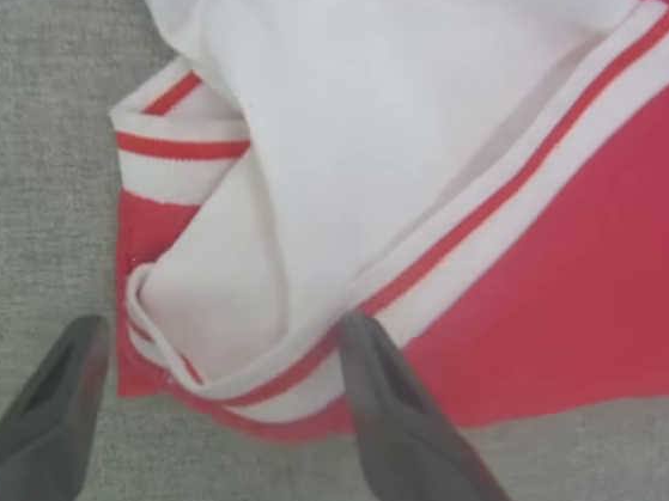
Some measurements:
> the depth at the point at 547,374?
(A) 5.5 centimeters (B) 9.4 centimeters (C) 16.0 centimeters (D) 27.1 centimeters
(C) 16.0 centimeters
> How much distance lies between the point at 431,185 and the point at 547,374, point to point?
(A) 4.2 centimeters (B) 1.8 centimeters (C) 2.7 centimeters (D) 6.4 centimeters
(D) 6.4 centimeters
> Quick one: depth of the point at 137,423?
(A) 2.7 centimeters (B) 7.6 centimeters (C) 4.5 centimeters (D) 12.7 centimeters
(D) 12.7 centimeters
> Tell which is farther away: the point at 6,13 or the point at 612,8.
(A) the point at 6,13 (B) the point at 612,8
(B) the point at 612,8
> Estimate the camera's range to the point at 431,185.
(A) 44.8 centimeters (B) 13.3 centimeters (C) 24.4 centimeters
(B) 13.3 centimeters
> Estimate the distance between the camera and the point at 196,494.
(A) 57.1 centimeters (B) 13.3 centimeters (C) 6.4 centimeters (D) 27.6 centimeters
(B) 13.3 centimeters
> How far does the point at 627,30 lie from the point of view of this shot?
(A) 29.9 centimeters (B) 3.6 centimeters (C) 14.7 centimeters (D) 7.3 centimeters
(C) 14.7 centimeters
